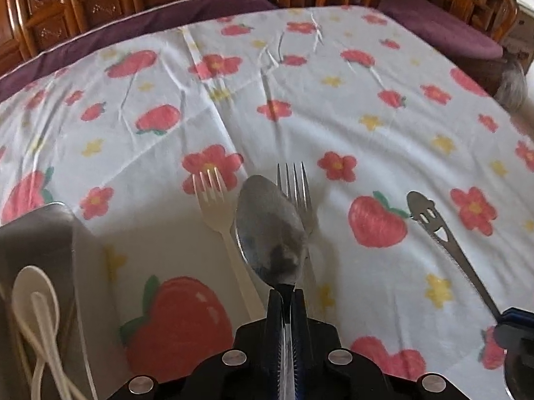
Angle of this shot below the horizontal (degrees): 55
